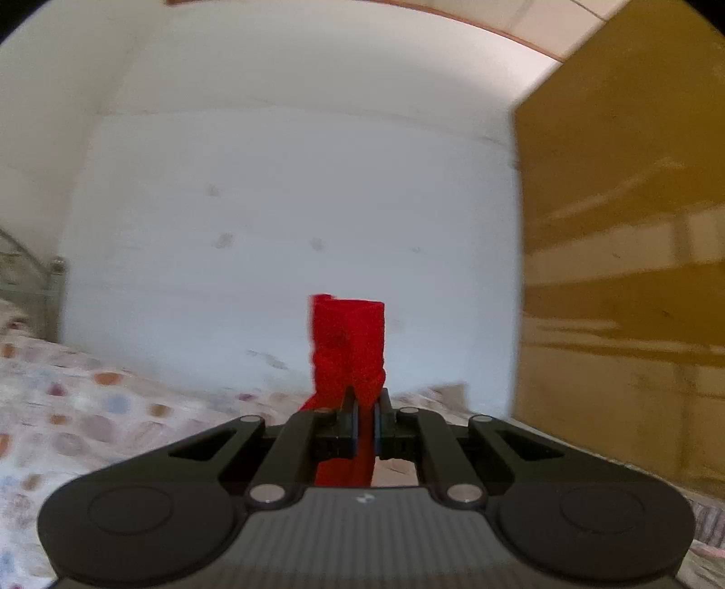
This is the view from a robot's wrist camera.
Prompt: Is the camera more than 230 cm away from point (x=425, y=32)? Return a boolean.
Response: False

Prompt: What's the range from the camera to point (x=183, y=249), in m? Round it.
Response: 1.26 m, roughly.

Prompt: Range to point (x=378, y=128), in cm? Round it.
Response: Maybe 140 cm.

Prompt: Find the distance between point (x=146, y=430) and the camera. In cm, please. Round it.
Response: 44 cm.

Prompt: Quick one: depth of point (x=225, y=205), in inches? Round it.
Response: Looks like 51 in.

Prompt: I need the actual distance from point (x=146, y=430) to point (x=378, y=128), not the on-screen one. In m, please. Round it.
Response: I'd say 1.49 m.

